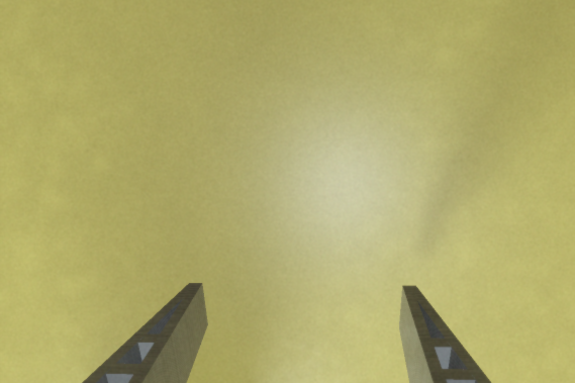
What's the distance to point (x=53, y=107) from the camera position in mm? 127
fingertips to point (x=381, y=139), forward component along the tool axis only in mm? 13
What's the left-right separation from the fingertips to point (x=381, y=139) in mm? 25 right
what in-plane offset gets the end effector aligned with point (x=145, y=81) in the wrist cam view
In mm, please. 48 left; 73 up
